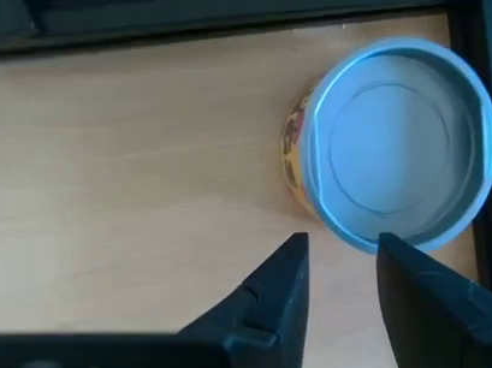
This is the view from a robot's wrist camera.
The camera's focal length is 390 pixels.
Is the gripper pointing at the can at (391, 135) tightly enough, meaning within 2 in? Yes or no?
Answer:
Yes
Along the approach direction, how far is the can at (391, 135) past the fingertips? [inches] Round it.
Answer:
1
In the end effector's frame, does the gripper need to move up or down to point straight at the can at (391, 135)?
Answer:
up
